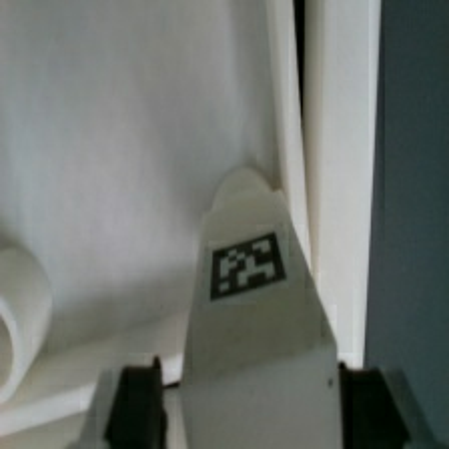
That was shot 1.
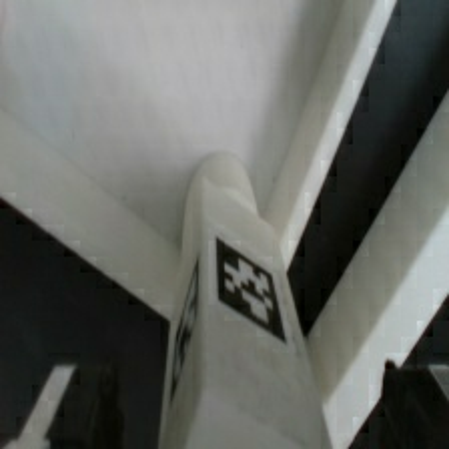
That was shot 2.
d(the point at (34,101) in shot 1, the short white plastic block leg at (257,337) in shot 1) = 13.0cm
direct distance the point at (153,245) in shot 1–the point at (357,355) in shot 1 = 9.6cm
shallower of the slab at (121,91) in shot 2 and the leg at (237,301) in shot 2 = The leg
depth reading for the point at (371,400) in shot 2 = 15.0cm
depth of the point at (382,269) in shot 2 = 14.7cm
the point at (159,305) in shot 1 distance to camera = 15.6cm
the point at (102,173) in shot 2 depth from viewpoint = 14.4cm
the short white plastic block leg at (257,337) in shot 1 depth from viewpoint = 6.6cm
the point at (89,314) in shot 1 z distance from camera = 15.6cm
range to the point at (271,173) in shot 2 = 15.1cm
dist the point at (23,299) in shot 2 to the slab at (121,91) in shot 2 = 7.9cm
